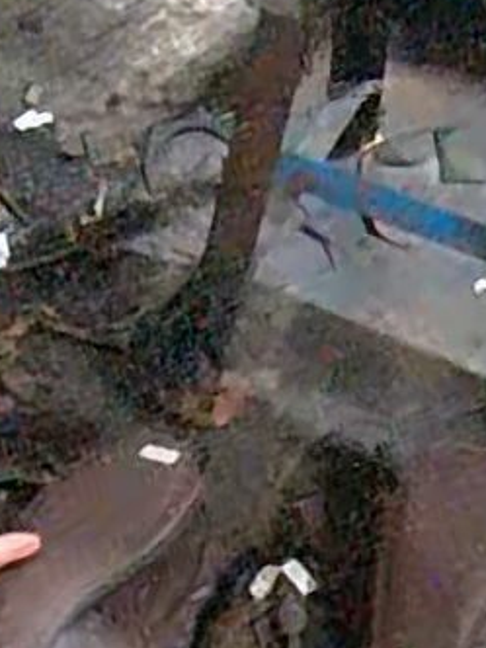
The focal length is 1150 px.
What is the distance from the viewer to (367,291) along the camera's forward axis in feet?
2.950

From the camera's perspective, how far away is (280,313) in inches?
34.38

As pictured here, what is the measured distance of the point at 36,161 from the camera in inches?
38.12

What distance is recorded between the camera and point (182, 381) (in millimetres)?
834

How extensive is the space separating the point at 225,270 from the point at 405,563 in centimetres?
25.4

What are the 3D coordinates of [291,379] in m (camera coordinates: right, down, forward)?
(0.035, 0.039, 0.848)

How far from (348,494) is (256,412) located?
0.086 m

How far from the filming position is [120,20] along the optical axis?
108.8 cm

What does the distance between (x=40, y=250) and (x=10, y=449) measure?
178 mm

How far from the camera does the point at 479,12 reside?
952mm

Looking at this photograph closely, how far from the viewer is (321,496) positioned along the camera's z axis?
79.1cm

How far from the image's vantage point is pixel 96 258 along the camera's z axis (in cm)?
90.0

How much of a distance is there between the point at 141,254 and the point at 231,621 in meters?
0.305

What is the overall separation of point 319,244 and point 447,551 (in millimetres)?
268

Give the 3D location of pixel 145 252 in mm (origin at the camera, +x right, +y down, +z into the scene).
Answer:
(-77, -57, 905)

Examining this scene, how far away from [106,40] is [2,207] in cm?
25.0

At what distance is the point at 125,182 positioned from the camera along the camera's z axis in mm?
960

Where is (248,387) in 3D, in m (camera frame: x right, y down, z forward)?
(0.004, 0.045, 0.837)
